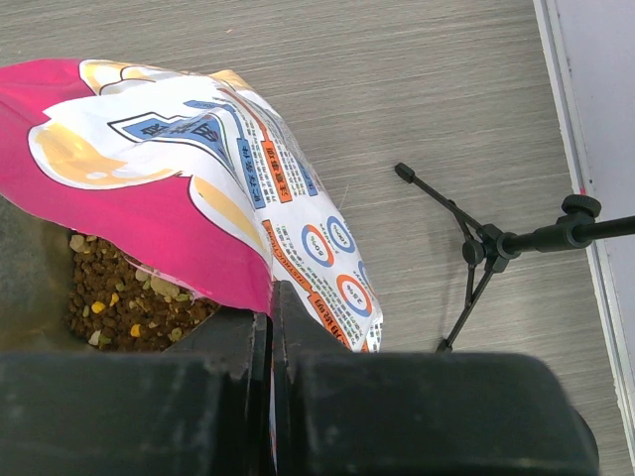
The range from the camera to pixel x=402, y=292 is 17.1 inches.
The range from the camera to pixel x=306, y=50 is 17.8 inches.
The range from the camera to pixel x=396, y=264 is 17.2 inches.
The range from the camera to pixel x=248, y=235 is 4.7 inches.
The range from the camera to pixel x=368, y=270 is 17.1 inches.
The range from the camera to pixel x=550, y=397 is 1.4 inches.
